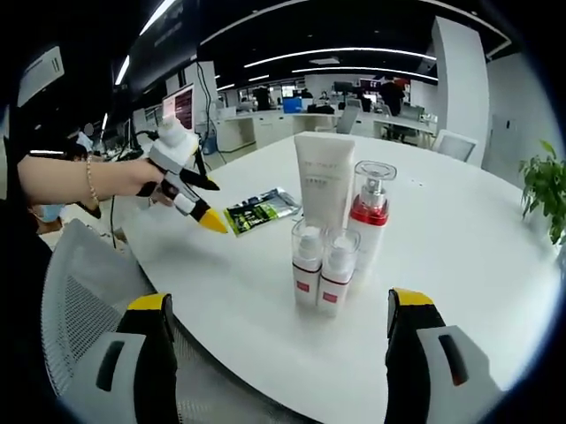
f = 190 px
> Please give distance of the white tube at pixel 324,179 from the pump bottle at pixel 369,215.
~5.7cm
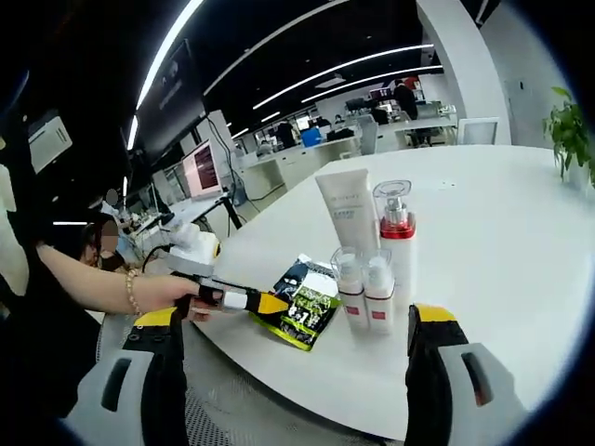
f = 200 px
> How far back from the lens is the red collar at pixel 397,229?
~17.6cm
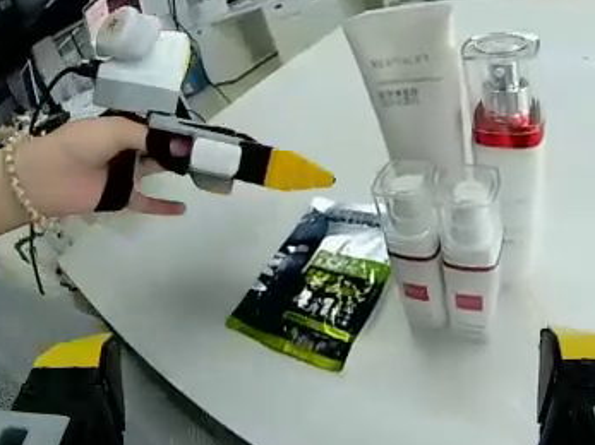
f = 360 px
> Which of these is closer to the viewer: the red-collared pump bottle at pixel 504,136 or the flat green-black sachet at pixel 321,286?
the red-collared pump bottle
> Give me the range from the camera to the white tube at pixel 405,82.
~17.4cm
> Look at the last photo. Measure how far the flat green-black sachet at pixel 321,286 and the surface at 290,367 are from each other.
~7.2cm
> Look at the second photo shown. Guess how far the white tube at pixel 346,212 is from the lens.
~21.2cm
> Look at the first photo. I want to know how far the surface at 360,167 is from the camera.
~15.6cm
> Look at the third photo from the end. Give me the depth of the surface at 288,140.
~96.9cm
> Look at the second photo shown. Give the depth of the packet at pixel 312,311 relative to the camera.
~27.5cm
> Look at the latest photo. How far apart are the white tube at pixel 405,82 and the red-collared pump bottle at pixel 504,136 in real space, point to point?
~5.9cm
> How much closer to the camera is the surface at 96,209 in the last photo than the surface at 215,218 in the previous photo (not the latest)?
181.4cm
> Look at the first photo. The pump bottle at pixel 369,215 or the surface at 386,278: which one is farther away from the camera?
the surface at 386,278
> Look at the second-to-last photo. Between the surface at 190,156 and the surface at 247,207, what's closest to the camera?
the surface at 190,156
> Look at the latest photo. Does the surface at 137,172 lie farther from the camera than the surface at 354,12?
no
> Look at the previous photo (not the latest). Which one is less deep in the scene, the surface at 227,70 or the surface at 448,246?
the surface at 448,246
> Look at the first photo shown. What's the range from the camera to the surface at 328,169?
~17.3cm
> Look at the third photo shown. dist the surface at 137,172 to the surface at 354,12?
~277.7cm
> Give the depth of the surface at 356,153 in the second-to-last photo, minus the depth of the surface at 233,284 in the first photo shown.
244.0cm
